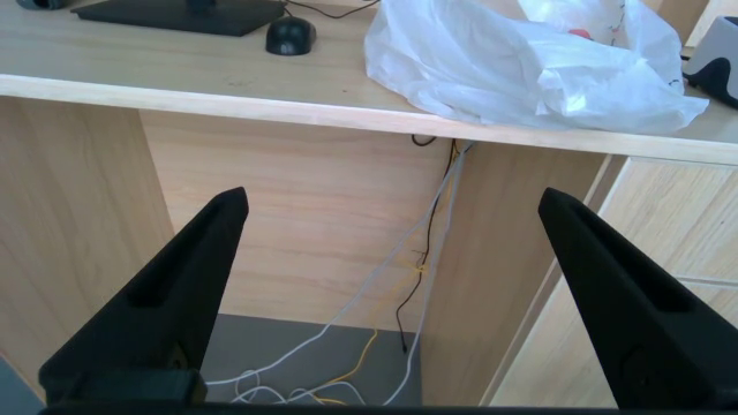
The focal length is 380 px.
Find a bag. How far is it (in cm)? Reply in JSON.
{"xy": [520, 58], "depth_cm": 24.2}
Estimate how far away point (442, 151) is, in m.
0.877
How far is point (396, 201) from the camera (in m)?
0.967
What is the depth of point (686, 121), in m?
0.252
